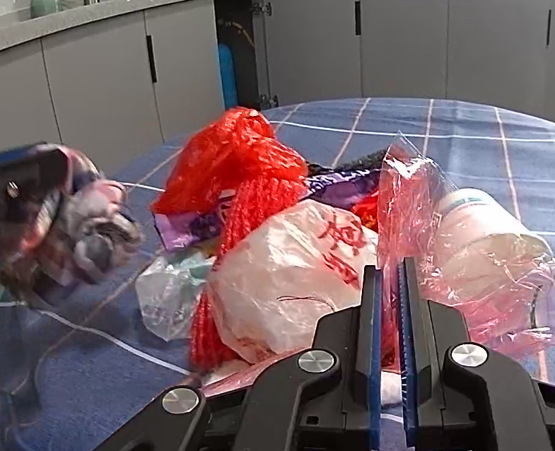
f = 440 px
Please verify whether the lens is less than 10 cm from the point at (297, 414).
Yes
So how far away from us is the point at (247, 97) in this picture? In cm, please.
208.7
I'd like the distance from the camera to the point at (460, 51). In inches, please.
61.6
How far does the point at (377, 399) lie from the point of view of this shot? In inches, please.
3.0
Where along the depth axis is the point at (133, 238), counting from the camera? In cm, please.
20.3
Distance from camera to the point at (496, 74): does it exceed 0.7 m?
Yes
